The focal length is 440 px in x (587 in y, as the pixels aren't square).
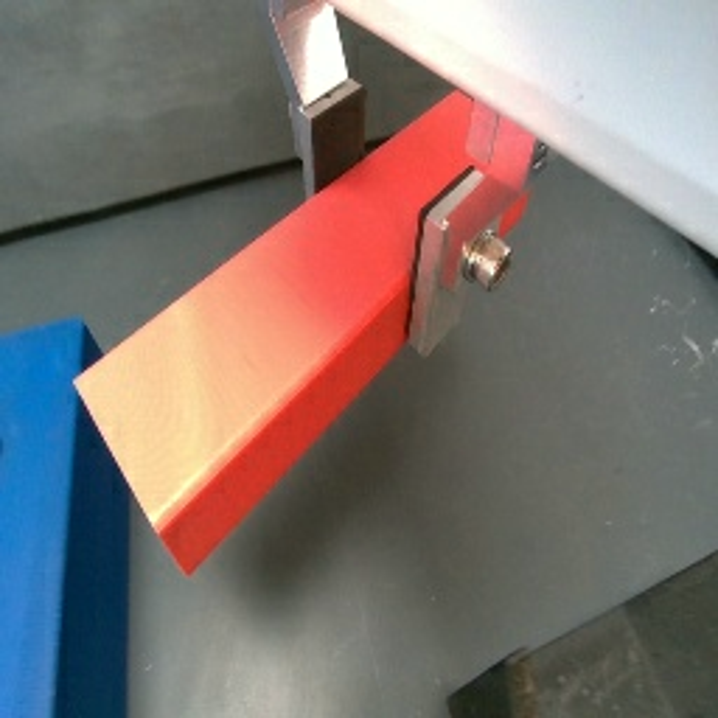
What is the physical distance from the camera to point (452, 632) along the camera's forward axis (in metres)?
0.176

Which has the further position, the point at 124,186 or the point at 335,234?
the point at 124,186

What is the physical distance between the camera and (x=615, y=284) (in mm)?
259

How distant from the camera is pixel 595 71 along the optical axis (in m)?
0.062

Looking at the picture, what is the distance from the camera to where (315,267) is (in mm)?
131

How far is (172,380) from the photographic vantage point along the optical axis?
0.366 feet

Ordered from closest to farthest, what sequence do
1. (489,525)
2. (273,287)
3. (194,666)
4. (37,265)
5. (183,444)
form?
(183,444) < (273,287) < (194,666) < (489,525) < (37,265)

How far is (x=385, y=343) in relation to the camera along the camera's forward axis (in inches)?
5.40

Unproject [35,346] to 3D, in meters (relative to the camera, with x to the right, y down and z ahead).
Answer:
(-0.127, -0.005, 0.175)

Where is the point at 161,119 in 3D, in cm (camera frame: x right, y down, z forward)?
(-11.9, -11.4, 27.3)

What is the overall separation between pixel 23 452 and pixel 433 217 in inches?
6.02

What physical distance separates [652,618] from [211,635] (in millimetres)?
172

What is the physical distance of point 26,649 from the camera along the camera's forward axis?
12.7cm

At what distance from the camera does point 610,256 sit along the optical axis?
0.881 feet

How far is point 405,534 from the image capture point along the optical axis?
194mm

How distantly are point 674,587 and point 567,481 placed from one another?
5.1 cm

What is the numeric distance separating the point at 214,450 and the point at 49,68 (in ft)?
0.838

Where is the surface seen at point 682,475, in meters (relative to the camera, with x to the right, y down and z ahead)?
(0.158, 0.040, 0.206)

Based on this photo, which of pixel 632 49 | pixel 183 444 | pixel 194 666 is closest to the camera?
pixel 632 49

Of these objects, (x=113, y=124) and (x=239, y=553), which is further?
(x=113, y=124)

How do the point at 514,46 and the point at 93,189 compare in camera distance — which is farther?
the point at 93,189

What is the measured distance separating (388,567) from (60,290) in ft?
0.722

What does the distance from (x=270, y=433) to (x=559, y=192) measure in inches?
10.39
